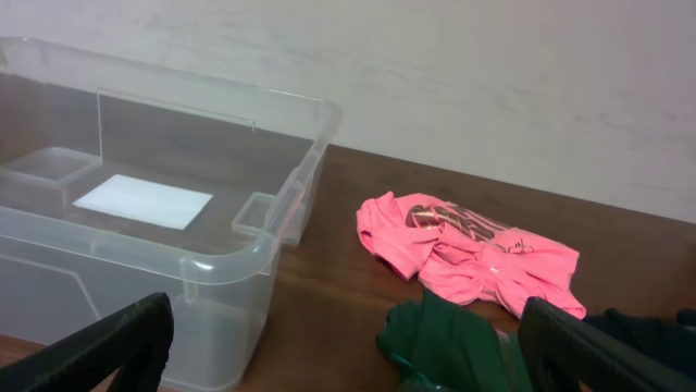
axial distance tip to the container at <107, 115>:
338 mm
L/R of the container at <107, 115> w.r.t. gripper:
left
fingers to the black garment at <658, 338> forward along the approach axis:
161 mm
